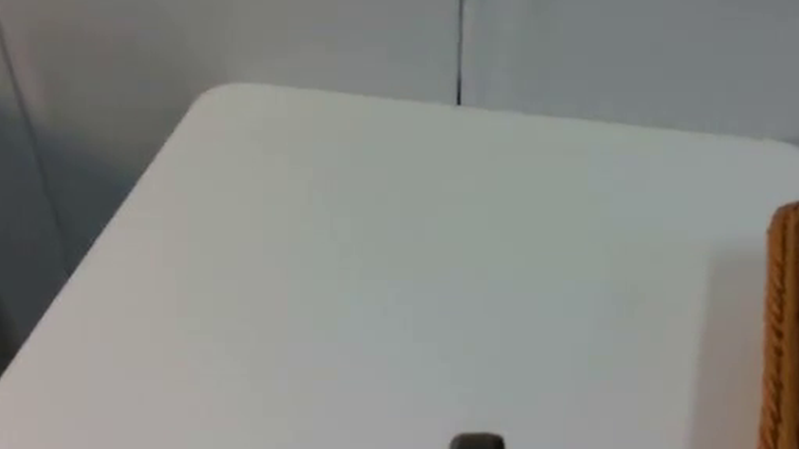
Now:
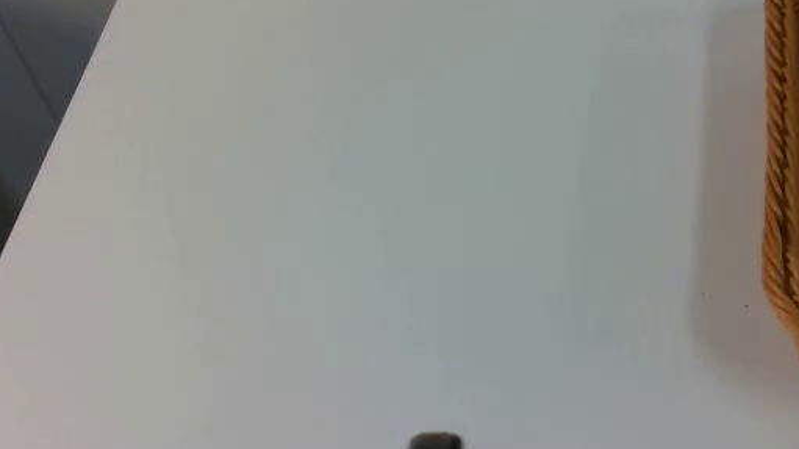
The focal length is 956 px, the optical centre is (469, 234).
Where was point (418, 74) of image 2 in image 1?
[431, 270]
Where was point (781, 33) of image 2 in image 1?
[780, 290]
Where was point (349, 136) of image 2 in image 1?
[356, 320]
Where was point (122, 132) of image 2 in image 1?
[137, 283]
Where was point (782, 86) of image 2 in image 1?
[779, 341]
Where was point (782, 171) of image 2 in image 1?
[775, 424]
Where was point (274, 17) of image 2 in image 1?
[302, 196]
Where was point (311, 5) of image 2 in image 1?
[340, 190]
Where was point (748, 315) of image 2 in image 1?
out of view
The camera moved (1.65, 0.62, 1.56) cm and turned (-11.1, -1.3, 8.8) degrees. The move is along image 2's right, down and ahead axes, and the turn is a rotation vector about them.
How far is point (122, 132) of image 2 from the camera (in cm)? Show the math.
In image 1: (137, 283)
Lens distortion: small
With the camera's turn undone = (137, 283) rotated by (11.1, 1.3, -8.8) degrees = (157, 147)
Shift in x = 157 − 122 = 35 px
Pixels from centre = 157 − 469 = -312 px
Depth = (focal length × move right − pixels from centre × move ahead) / shift = (956 × 1.65 − (-312) × 1.56) / 35 = (1577.4 − (-486.72)) / 35 = 2064.12 / 35 = 59.0 cm
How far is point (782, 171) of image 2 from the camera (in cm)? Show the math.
In image 1: (775, 424)
Lens distortion: small
With the camera's turn undone = (775, 424) rotated by (11.1, 1.3, -8.8) degrees = (806, 188)
Shift in x = 806 − 782 = 24 px
Pixels from centre = 806 − 469 = 337 px
Depth = (focal length × move right − pixels from centre × move ahead) / shift = (956 × 1.65 − 337 × 1.56) / 24 = (1577.4 − 525.72) / 24 = 1051.68 / 24 = 43.8 cm
